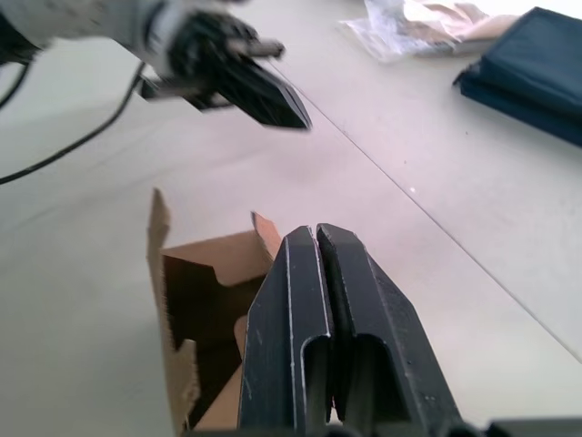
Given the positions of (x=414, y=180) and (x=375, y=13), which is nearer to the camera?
(x=414, y=180)

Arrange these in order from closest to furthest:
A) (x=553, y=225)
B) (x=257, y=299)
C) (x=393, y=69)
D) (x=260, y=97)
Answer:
(x=257, y=299) → (x=260, y=97) → (x=553, y=225) → (x=393, y=69)

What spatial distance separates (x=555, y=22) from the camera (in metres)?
0.45

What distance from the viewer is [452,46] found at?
497 millimetres

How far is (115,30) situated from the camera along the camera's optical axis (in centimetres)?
25.2

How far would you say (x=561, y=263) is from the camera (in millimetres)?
288

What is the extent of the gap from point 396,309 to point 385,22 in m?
0.58

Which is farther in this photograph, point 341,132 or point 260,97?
point 341,132

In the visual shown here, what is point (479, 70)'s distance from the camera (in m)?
0.43

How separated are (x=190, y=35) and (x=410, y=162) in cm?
24.5

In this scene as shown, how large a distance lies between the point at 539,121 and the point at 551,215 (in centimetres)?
14.0

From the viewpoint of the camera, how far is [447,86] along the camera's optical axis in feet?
1.51

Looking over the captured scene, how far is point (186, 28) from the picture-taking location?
0.23 metres

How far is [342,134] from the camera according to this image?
15.71 inches

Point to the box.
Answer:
(195, 299)

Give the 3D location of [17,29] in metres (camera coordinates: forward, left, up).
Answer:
(0.239, 0.183, 0.125)

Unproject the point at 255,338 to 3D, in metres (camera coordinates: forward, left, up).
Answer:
(0.060, 0.006, -0.020)

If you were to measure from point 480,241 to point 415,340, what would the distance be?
0.916 ft
